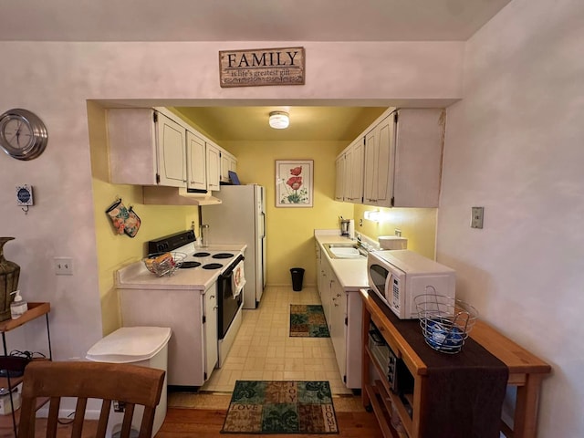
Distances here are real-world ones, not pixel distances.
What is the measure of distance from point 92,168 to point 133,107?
0.50m

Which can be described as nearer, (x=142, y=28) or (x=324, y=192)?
(x=142, y=28)

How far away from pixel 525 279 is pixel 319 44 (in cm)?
165

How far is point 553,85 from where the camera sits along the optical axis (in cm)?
103

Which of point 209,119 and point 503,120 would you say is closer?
point 503,120

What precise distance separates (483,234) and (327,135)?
9.40 ft

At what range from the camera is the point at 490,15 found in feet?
4.29

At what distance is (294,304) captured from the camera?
3.67 metres

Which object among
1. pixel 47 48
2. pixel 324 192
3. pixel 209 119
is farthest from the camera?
pixel 324 192

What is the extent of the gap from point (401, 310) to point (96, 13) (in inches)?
87.8

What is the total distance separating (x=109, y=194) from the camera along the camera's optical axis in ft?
5.92

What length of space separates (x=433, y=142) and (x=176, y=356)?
8.09 ft

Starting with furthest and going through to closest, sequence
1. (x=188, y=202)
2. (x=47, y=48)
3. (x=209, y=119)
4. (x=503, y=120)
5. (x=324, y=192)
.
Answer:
(x=324, y=192), (x=209, y=119), (x=188, y=202), (x=47, y=48), (x=503, y=120)

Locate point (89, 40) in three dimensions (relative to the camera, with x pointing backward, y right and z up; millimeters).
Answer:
(-1546, -1239, 1093)

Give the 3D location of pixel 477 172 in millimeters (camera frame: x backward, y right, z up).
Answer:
(-1436, 1057, 267)

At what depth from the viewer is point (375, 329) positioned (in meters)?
1.71

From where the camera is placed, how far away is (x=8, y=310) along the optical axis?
150cm

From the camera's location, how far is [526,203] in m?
1.14

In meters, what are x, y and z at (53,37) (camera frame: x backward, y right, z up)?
(-1.53, -1.45, 1.10)

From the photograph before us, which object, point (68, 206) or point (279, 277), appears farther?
point (279, 277)

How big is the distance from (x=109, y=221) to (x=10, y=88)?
0.99 m

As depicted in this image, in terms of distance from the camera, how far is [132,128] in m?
1.78

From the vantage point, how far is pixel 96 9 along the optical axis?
128 centimetres
